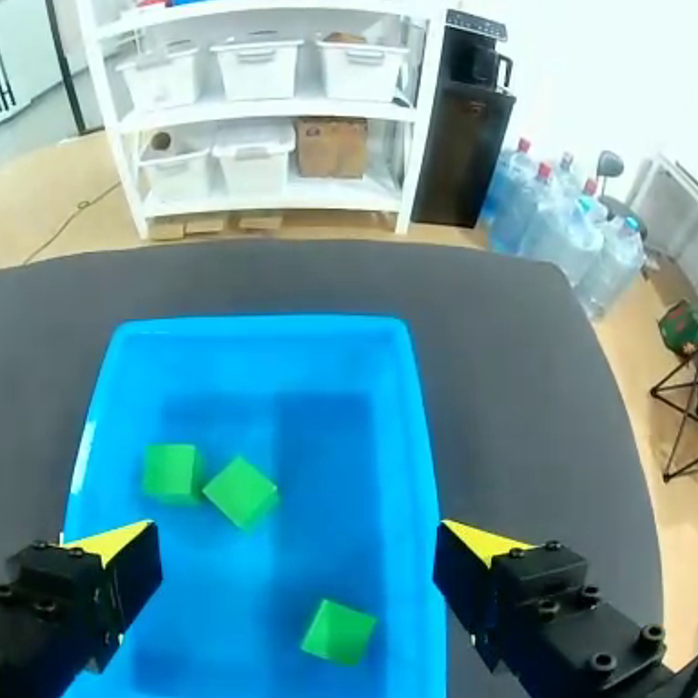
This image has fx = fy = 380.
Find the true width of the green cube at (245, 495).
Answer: 3.2 cm
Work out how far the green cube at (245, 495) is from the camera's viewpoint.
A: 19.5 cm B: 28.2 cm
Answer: A
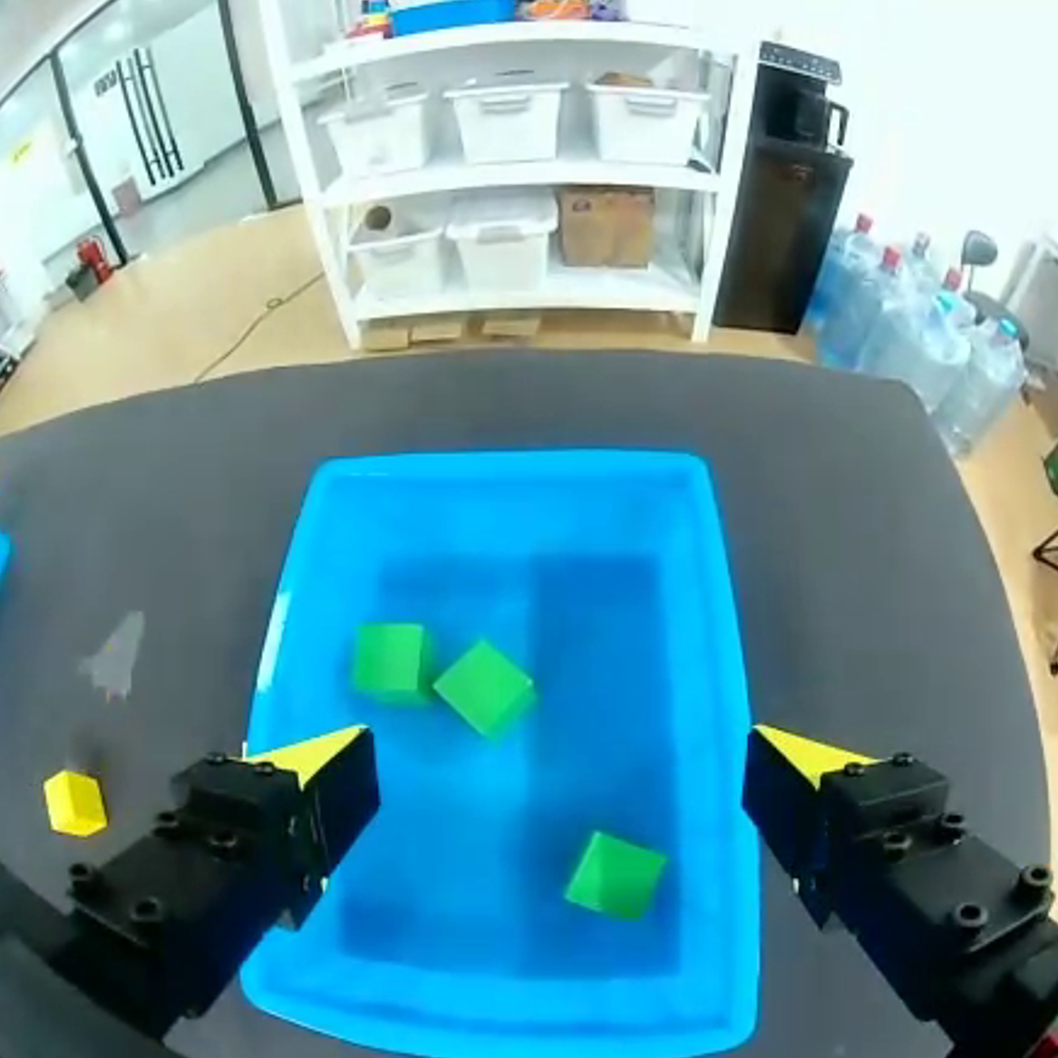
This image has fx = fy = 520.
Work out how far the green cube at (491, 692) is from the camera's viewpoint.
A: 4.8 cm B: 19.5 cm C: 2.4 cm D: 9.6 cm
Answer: B
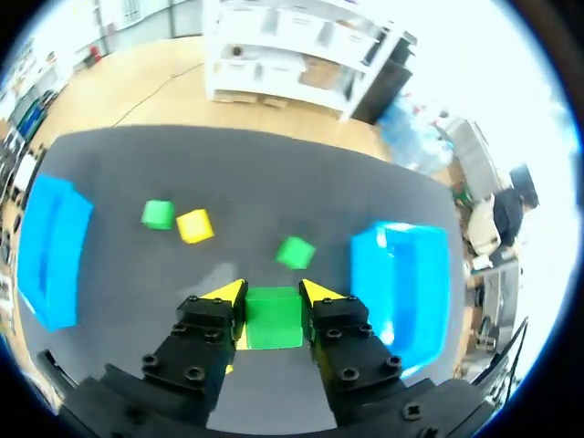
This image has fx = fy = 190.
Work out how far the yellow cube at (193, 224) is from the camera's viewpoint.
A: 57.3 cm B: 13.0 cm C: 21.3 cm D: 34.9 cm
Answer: C
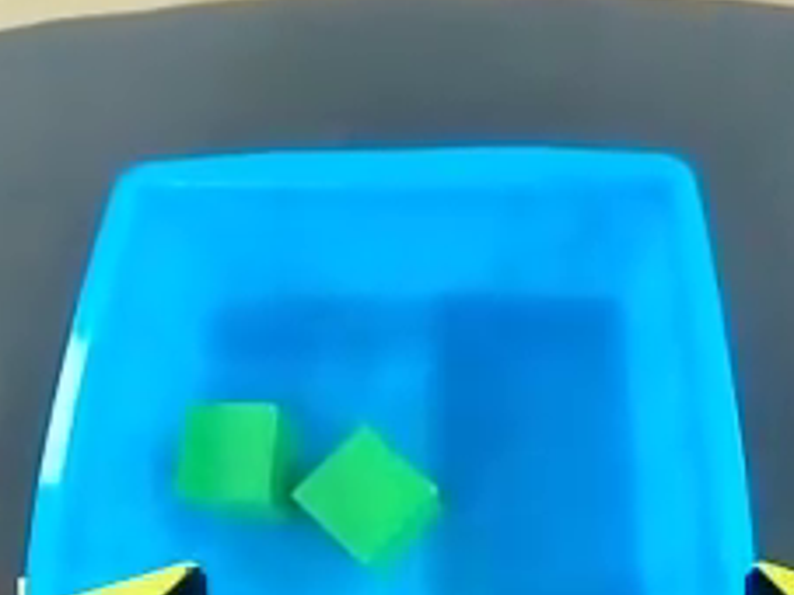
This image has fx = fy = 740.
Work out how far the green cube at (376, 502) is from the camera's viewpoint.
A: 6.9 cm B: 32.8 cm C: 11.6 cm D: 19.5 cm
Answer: D
